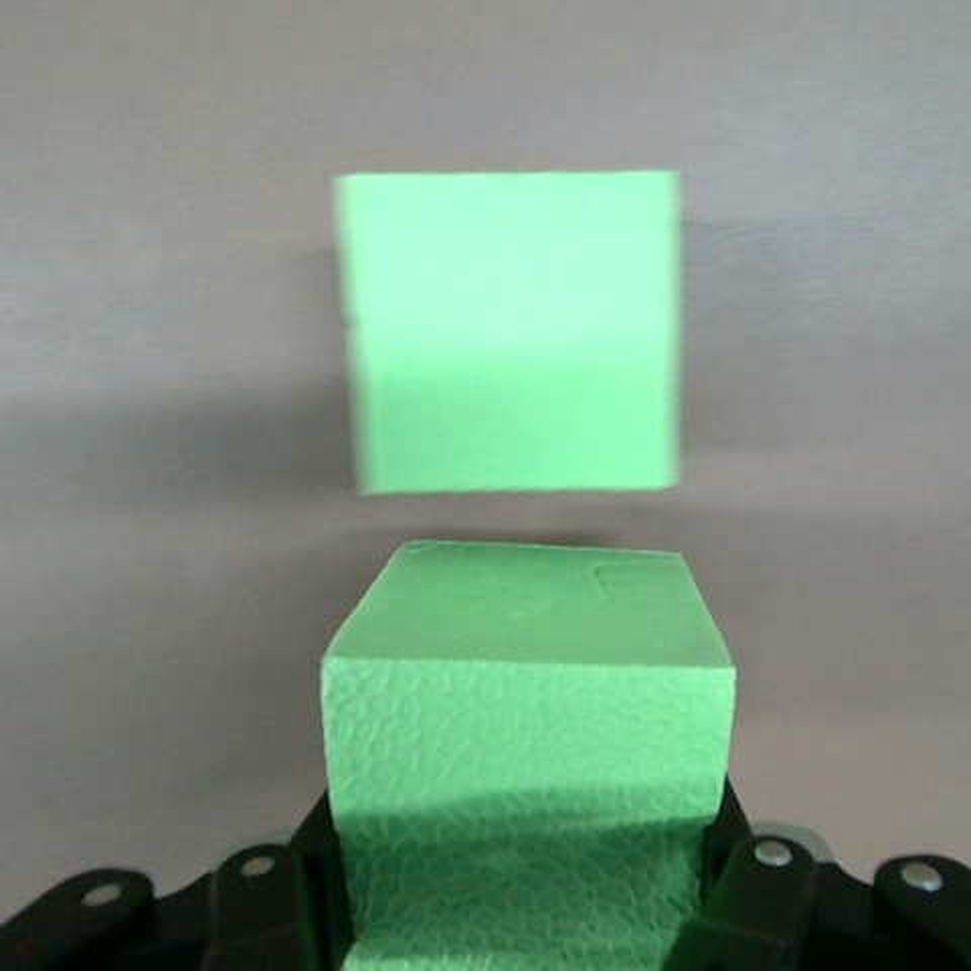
- How wide must the gripper open to fit around the green block located at <512, 312>?
- 6 centimeters.
- What distance separates the green block located at <512, 312> from the camera?
- 15 centimeters.
